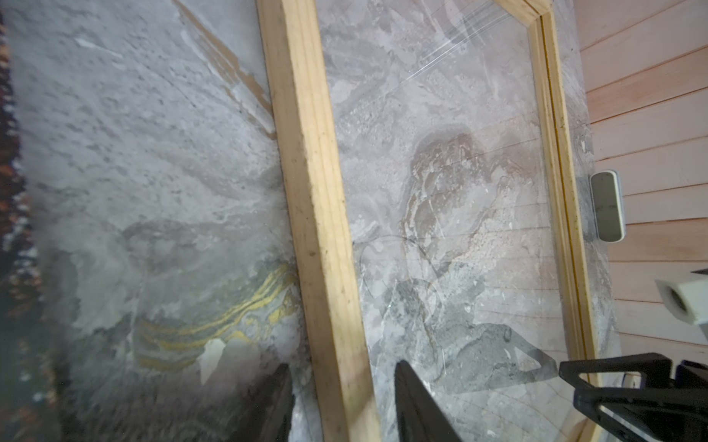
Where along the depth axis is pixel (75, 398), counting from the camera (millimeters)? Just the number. 61
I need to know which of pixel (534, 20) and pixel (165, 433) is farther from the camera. pixel (534, 20)
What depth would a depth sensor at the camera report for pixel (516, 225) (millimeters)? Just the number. 236
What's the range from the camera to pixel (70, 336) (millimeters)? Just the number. 62
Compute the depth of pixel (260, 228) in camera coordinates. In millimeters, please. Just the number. 95
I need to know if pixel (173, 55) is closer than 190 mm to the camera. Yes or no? Yes.
